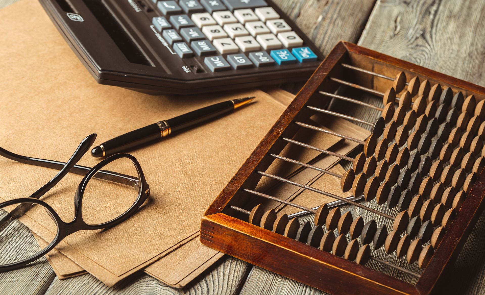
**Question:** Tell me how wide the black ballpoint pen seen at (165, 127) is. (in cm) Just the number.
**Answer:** 1.2

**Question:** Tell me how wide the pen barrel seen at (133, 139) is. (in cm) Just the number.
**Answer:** 1.2

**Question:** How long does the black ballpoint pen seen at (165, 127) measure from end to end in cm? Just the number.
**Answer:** 13.6

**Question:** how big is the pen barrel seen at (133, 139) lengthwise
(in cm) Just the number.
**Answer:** 4.6

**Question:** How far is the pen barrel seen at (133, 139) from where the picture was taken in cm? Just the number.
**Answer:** 53.7

